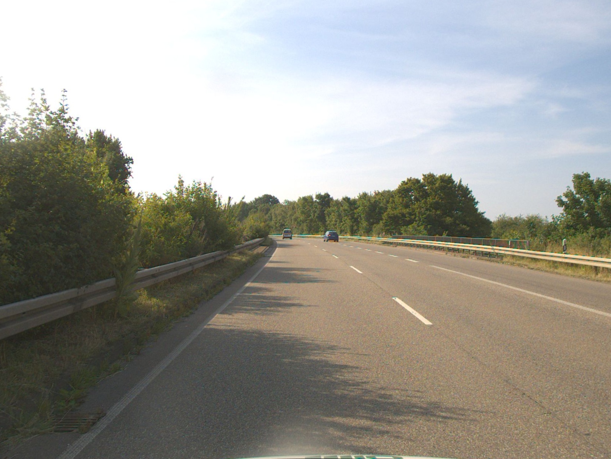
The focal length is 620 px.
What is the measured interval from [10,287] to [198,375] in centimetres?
215

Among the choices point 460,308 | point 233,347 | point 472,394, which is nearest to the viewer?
point 472,394

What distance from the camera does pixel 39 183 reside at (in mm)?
6612

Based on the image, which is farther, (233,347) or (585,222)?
(585,222)

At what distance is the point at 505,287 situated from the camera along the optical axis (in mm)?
16725

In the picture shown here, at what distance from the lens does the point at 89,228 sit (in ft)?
22.3

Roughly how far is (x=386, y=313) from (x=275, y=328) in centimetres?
262

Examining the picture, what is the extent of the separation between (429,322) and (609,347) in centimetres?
288

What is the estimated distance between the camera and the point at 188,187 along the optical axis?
68.5ft

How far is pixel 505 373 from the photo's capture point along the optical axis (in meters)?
6.64

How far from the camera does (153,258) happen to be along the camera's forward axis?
481 inches

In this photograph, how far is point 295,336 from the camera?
890 cm

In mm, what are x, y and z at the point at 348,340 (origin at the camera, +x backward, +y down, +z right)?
(-8686, 1483, 602)

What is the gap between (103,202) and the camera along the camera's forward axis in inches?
304

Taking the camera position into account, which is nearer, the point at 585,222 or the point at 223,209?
the point at 223,209

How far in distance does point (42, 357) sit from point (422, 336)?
5172 mm

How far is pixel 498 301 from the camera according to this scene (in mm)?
13519

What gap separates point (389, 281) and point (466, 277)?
324 centimetres

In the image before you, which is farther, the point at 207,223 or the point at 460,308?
the point at 207,223

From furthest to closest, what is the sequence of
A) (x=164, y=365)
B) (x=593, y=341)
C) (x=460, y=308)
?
(x=460, y=308) → (x=593, y=341) → (x=164, y=365)

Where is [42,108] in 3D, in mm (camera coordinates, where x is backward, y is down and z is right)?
(-7006, -1298, -2961)

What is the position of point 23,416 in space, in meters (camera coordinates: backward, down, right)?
(-4.68, 1.34, -2.11)

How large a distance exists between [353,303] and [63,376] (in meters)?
7.97
